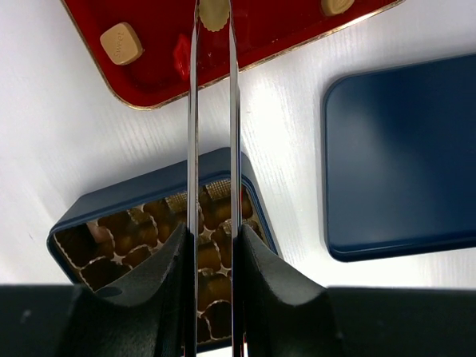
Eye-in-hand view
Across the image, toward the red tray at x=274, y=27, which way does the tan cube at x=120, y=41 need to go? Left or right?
Right.
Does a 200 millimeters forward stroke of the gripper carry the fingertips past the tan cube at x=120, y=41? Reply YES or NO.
YES.
